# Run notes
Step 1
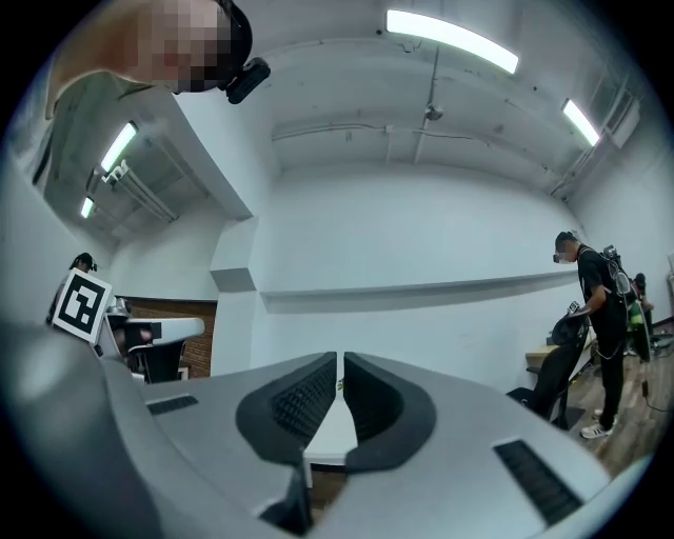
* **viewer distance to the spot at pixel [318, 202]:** 60.1 in.
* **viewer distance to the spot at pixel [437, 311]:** 46.3 in.
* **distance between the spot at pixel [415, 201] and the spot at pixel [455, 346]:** 54.1 in.
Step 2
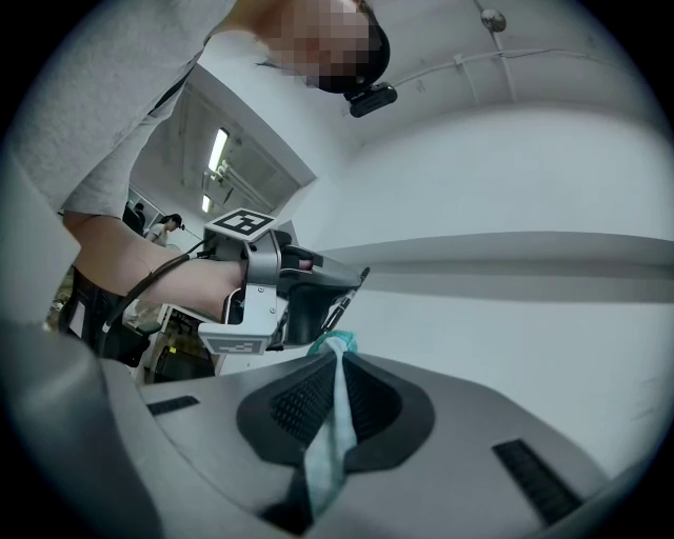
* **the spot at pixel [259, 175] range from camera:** 108.5 in.
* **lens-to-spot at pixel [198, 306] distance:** 5.1 in.
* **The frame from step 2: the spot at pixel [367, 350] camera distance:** 23.7 in.
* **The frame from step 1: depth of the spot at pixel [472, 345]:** 40.4 in.
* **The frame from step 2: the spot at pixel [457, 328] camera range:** 17.6 in.
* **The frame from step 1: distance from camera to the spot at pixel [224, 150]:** 33.3 in.
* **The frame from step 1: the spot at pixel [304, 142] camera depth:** 60.6 in.
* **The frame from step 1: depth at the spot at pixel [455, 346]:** 41.2 in.
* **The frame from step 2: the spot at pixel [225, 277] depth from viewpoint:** 5.6 in.
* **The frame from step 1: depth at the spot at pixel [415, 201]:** 56.6 in.
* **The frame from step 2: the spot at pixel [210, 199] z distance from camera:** 130.7 in.
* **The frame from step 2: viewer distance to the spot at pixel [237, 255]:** 6.2 in.
